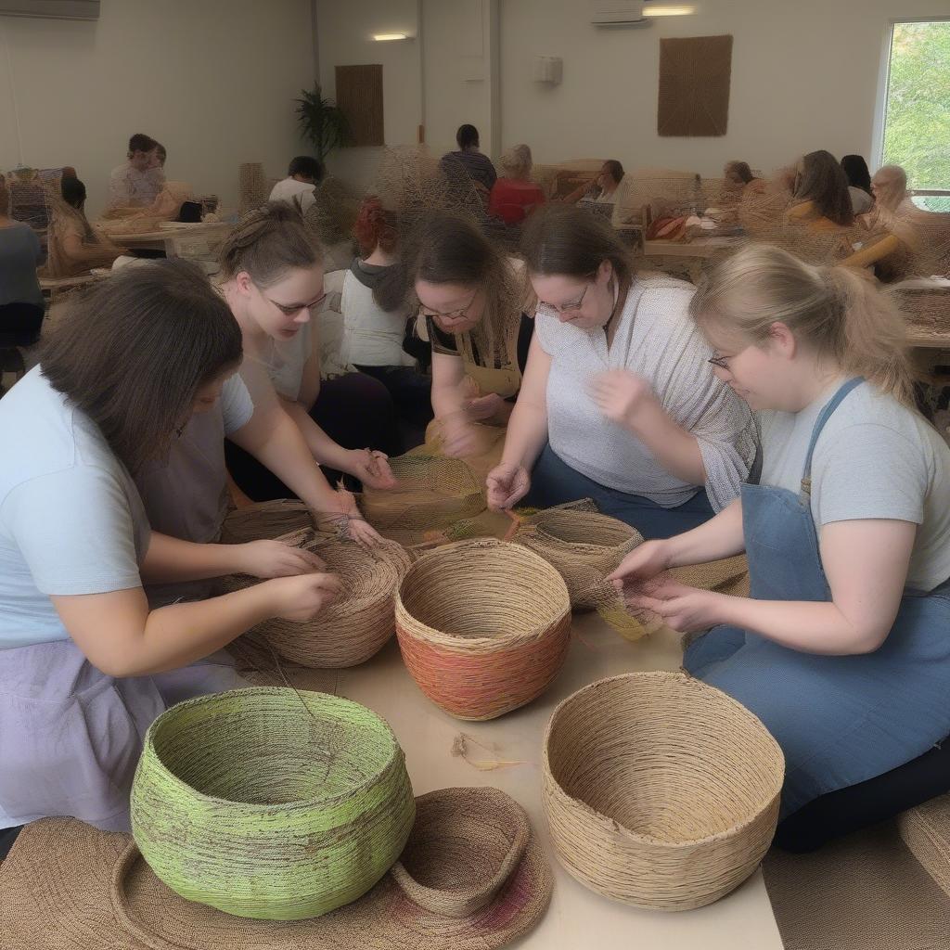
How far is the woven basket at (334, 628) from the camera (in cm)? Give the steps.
Edge pixels: (341, 536), (310, 669)
True size ~ 20.3 cm
Apparent size = sqrt((341 - 310)**2 + (669 - 536)**2) = 137 px
Focal length ~ 950 px
Depth = focal length * true size / apparent size = 950 * 20.3 / 137 = 140.8 cm
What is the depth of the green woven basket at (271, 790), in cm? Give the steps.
Edge pixels: (130, 803), (414, 803)
True size ~ 28.2 cm
Apparent size = 414 - 130 = 284 px
Depth = focal length * true size / apparent size = 950 * 28.2 / 284 = 94.3 cm
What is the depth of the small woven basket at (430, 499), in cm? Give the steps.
Edge pixels: (361, 499), (483, 483)
True size ~ 24.6 cm
Apparent size = sqrt((483 - 361)**2 + (499 - 483)**2) = 123 px
Depth = focal length * true size / apparent size = 950 * 24.6 / 123 = 190.0 cm
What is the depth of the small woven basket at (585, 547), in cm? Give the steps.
Edge pixels: (513, 535), (616, 595)
True size ~ 19.6 cm
Apparent size = sqrt((616 - 513)**2 + (595 - 535)**2) = 119 px
Depth = focal length * true size / apparent size = 950 * 19.6 / 119 = 156.5 cm
